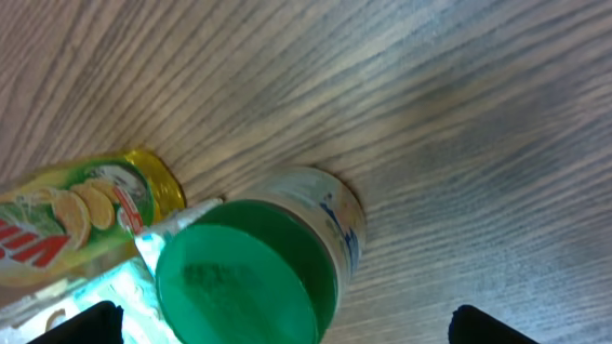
Q1. Which way would a fan aimed from the green lid near 244,287 at the Vim bottle near 49,221 push the air, left or right as seen by the camera?
(A) right
(B) left
A1. B

Q2. Towing the teal packet near 145,320 and the green lid near 244,287 away from the lens together, is the teal packet near 145,320 the trailing one?
(A) yes
(B) no
A2. B

Q3. Scanning the picture left to right like English text, which would you reach first, the green lid near 244,287 or the teal packet near 145,320?
(A) the teal packet
(B) the green lid
A3. A

Q4. If the gripper needs to reach the teal packet near 145,320, does it go left or right from the camera's viewpoint?
(A) right
(B) left
A4. B

Q5. Imagine wiping the image blank with a sideways stroke beginning at the left border. Does the Vim bottle near 49,221 vanish ahead of the centre point?
(A) no
(B) yes
A5. B

